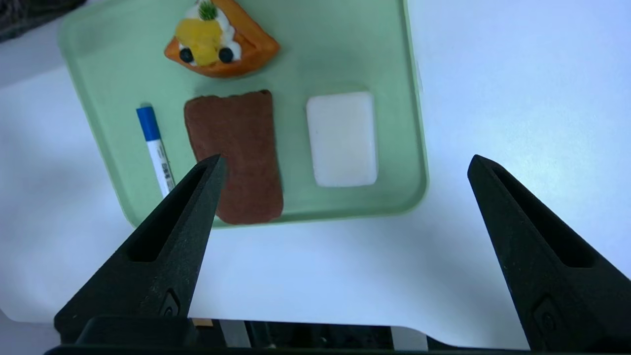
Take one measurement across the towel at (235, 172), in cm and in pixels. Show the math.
Physical size ≈ 11.8 cm
Edges: (227, 97), (241, 224)
Size in pixels = √((241 - 227)² + (224 - 97)²) = 128 px
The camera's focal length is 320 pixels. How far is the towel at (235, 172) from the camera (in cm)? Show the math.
Depth = focal length · physical size / size in pixels = 320 · 11.8 / 128 = 29.5 cm
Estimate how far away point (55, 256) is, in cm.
51.1
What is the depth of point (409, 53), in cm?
27.6
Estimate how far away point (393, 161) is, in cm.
30.8
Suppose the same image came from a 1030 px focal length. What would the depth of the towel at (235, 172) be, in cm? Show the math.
Depth = focal length · physical size / size in pixels = 1030 · 11.8 / 128 = 95.0 cm
